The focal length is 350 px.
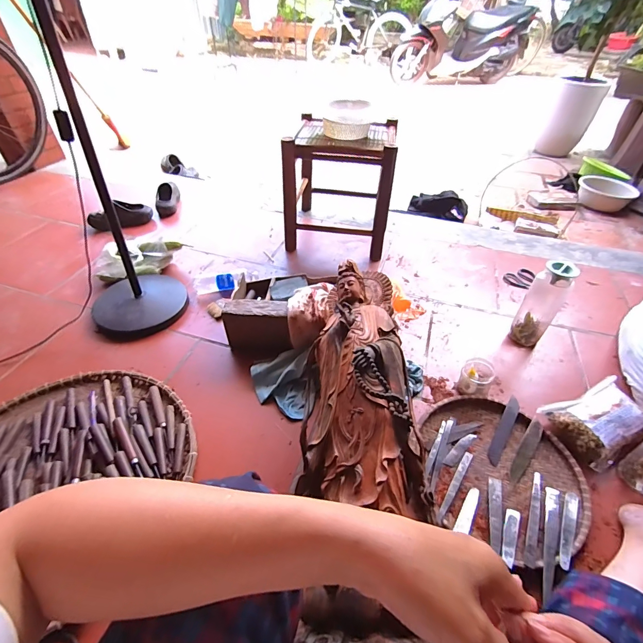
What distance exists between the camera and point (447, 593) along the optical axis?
0.180 m

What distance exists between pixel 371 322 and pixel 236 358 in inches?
16.27

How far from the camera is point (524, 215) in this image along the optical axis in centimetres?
173.8

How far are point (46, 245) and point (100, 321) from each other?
571mm

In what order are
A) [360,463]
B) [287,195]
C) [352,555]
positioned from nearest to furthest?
[352,555] < [360,463] < [287,195]

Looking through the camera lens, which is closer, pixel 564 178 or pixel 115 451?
pixel 115 451

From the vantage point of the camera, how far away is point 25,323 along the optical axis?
3.507 feet

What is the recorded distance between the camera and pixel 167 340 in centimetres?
101.1

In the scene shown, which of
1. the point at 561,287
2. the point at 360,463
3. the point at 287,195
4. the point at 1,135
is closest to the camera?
the point at 360,463

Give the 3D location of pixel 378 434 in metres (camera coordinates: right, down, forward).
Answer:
(0.093, 0.183, 0.566)

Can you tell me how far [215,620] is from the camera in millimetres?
226

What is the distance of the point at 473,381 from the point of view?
2.747ft

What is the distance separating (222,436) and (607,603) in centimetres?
73.4

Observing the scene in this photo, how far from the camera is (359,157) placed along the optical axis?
1.192 m

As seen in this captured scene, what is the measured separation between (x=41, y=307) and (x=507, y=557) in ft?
4.608

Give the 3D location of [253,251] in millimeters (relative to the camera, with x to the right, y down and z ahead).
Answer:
(-265, -273, 1357)

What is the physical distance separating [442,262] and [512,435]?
71.3 centimetres

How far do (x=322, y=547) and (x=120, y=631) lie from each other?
0.541 feet

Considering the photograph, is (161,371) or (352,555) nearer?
(352,555)

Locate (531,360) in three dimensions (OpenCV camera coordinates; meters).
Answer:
(0.587, 0.110, 0.974)

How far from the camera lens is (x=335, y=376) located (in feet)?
2.046

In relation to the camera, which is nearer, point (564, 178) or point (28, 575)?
point (28, 575)

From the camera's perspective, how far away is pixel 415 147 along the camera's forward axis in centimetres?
258.4
